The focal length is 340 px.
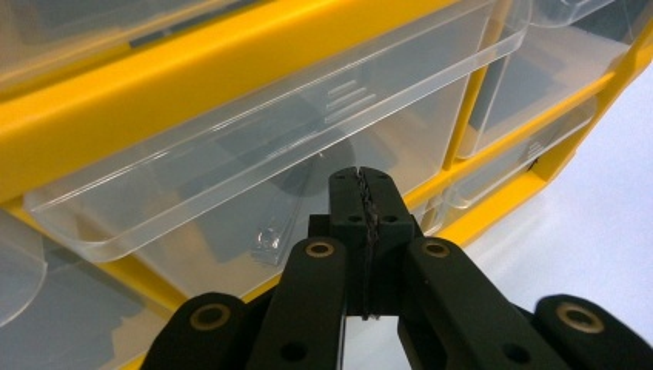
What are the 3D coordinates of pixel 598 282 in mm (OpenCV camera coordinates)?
(192, 69, 235)

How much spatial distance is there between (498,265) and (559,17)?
7.76 inches

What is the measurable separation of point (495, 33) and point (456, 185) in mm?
81

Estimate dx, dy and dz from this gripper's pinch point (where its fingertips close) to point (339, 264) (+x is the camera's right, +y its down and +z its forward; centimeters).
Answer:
(-0.7, 0.9, -4.4)

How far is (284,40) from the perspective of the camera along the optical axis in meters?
0.060

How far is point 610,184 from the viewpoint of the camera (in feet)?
0.912

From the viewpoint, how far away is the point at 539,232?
0.847 ft

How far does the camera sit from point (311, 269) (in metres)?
0.068

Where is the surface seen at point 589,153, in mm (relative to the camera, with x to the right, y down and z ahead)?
(235, -29, 296)

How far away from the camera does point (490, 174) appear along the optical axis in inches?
7.00

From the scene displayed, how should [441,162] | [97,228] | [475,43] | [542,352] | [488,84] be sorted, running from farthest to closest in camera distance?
[441,162]
[488,84]
[475,43]
[97,228]
[542,352]

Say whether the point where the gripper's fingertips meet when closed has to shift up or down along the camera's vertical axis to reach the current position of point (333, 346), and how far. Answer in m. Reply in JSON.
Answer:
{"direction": "down", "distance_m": 0.017}

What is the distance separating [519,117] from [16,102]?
0.175 meters

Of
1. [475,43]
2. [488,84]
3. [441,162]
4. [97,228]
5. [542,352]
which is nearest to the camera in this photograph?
[542,352]

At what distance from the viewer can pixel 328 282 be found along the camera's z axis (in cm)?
6.4

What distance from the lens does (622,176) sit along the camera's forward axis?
28.1 centimetres

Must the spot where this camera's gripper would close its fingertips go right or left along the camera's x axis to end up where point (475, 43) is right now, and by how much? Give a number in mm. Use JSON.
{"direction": "right", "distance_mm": 34}

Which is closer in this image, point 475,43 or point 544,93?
point 475,43

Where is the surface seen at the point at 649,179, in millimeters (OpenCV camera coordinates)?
(269, -5, 277)

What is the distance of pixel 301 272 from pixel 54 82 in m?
0.052

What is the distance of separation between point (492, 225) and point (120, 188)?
24.8 cm

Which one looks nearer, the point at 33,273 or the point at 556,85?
the point at 33,273

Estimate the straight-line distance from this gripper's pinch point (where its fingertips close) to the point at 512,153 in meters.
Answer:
0.111

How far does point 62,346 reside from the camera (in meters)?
0.097

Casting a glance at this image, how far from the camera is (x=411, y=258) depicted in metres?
0.073

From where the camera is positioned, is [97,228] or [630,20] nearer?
[97,228]
